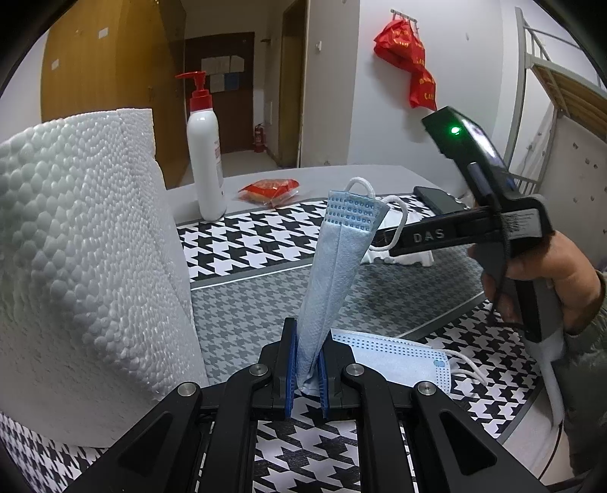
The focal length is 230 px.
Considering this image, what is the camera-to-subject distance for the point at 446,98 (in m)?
1.104

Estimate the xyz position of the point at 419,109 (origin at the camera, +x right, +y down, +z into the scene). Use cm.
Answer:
(73.1, -99.6, 112.7)

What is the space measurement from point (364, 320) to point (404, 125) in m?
1.480

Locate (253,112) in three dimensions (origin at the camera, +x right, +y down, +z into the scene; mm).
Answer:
(-797, -2337, 2995)

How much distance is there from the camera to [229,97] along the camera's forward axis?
8.888 feet

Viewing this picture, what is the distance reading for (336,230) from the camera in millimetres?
83

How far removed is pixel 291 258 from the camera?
0.239 meters

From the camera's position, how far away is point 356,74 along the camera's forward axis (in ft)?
3.019

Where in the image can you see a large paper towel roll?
(76, 266)

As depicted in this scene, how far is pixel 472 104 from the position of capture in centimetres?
116.9

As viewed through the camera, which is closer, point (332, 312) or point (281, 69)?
point (332, 312)

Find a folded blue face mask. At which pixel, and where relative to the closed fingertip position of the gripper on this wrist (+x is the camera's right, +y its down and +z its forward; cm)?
[338,273], offset (1.2, -3.1, -4.6)

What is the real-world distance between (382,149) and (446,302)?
4.421 feet

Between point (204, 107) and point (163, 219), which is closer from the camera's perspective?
point (163, 219)

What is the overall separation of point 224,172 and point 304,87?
4.821 feet

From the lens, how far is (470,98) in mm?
1130

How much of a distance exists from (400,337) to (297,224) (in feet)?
0.602

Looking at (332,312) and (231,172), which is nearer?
(332,312)

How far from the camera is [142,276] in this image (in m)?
0.075
